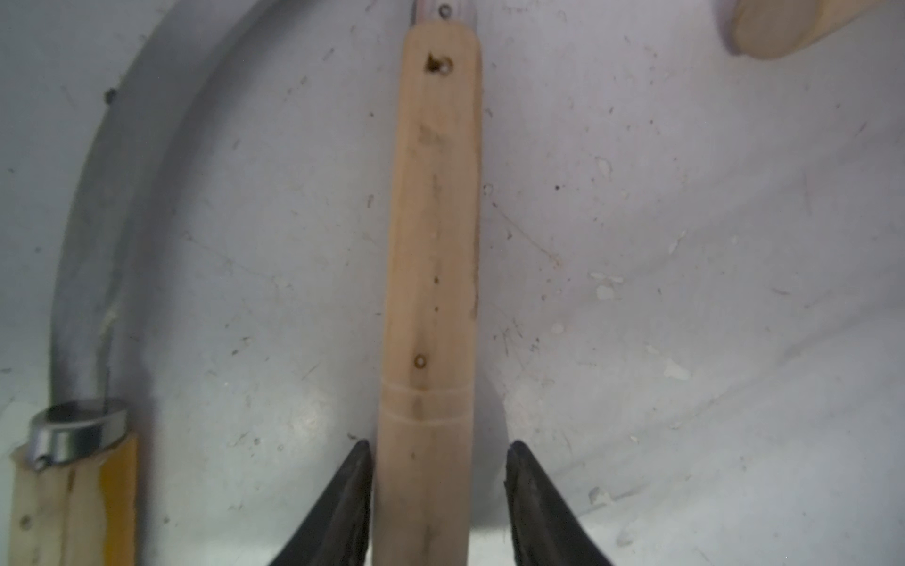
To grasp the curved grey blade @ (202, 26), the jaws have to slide left.
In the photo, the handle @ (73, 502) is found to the left of the gripper.
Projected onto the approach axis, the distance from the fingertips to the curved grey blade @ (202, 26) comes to 3.8 centimeters.
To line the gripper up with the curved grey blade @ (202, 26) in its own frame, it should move 6.3 centimeters to the left and 10.5 centimeters up.
